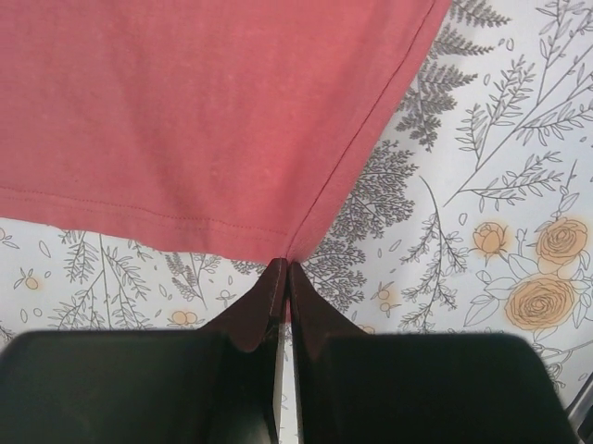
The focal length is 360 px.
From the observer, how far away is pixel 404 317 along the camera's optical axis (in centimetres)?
22.4

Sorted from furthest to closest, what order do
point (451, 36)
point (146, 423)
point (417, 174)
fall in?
point (417, 174), point (451, 36), point (146, 423)

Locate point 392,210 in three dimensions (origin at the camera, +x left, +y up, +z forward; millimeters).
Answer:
(-56, 8, 199)

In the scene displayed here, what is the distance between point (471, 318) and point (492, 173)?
0.299ft

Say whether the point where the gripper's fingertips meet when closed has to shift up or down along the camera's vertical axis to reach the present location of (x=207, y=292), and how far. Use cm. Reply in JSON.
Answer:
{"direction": "down", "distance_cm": 2.4}

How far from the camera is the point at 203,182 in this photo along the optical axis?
0.645ft

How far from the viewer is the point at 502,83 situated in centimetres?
17.2

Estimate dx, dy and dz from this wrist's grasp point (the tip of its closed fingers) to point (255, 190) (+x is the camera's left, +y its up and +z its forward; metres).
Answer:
(0.017, 0.037, 0.046)

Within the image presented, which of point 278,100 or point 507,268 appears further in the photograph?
point 507,268

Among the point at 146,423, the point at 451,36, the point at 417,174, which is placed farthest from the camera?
the point at 417,174

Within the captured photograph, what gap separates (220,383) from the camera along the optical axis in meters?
0.034

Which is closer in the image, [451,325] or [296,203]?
[296,203]

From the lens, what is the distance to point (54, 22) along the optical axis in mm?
172

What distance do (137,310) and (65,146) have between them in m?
0.108

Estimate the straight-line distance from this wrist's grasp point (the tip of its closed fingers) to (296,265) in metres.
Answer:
0.015

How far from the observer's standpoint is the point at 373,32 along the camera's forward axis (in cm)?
16.3

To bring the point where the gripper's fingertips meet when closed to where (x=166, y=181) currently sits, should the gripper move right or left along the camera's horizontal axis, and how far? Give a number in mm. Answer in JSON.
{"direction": "left", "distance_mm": 65}

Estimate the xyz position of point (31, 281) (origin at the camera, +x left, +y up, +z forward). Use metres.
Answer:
(0.165, -0.036, 0.231)

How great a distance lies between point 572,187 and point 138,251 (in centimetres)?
24.4

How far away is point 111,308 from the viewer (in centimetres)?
23.5

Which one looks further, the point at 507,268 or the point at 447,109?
the point at 507,268

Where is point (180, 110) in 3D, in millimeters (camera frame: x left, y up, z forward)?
(55, 58, 183)

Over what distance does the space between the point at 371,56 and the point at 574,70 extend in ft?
0.314

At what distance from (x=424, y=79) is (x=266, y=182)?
0.093 meters

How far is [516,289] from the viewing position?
213mm

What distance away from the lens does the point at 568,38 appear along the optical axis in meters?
0.163

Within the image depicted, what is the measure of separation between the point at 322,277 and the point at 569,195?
0.457ft
